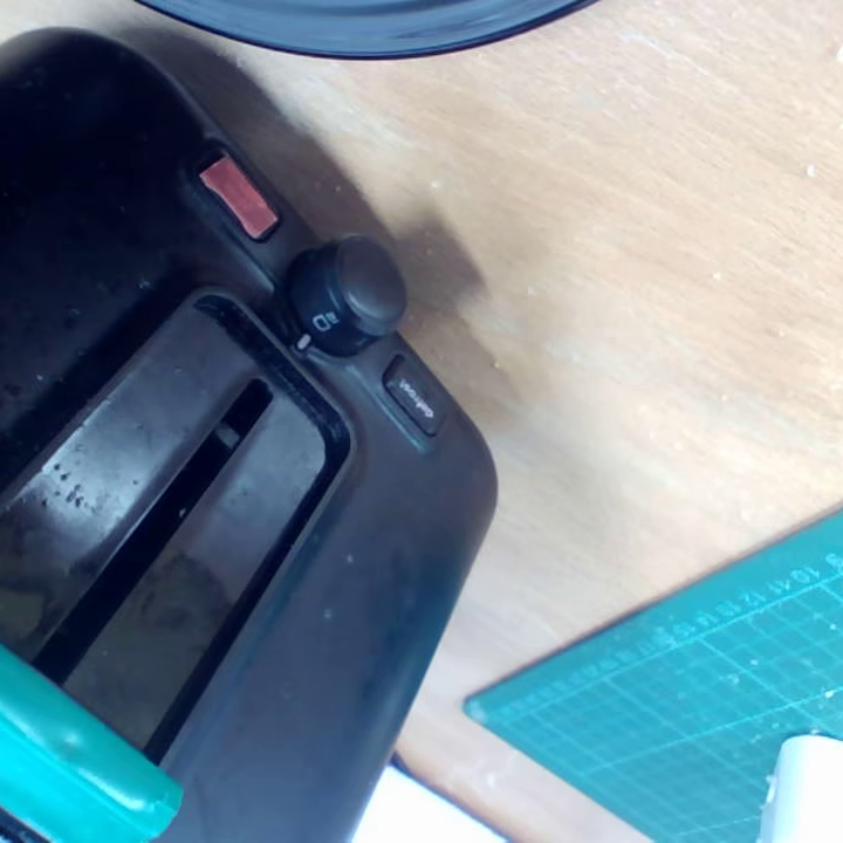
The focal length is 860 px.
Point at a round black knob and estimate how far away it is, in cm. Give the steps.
Pixel: (348, 296)
Edge pixels: (298, 319), (398, 269)
Apparent size = √((398 - 298)² + (319 - 269)²) = 112 px
Real size ≈ 3.8 cm
Depth = focal length × real size / apparent size = 860 × 3.8 / 112 = 29.2 cm
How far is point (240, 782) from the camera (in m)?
0.22
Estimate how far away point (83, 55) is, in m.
0.26
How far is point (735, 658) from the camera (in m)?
0.42
